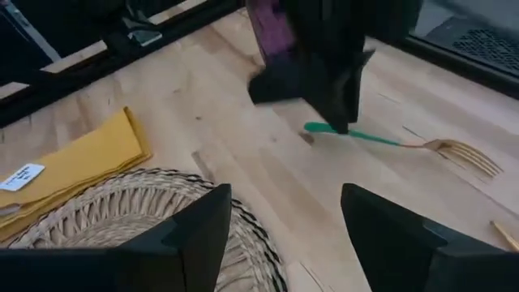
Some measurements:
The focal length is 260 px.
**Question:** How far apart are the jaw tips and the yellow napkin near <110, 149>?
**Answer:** 36 cm

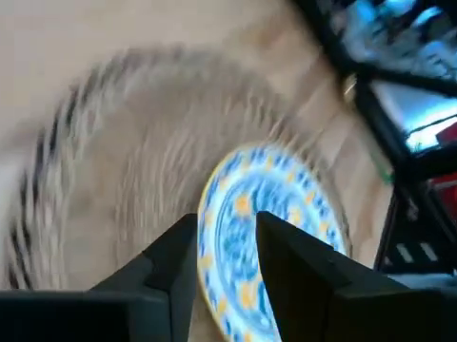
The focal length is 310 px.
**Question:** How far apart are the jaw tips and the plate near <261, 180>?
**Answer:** 21 cm

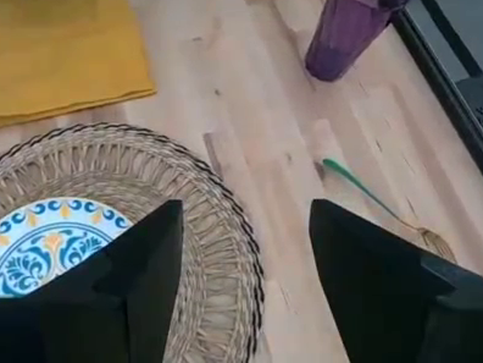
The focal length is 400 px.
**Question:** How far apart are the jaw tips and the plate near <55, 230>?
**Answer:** 38 cm

